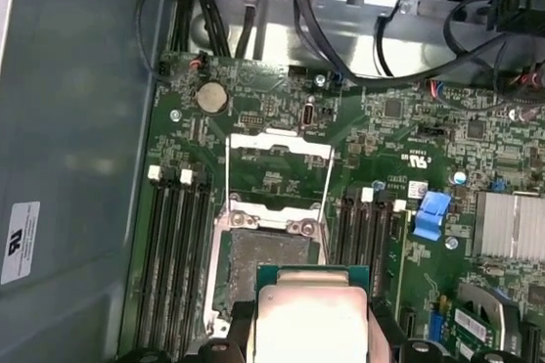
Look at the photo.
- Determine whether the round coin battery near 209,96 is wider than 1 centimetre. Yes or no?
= Yes
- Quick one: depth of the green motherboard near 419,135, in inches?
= 10.4
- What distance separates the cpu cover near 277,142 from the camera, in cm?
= 26.1
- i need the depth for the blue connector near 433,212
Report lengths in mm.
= 257
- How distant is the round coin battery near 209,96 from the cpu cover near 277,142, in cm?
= 5.4
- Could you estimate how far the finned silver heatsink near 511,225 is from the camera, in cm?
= 24.9
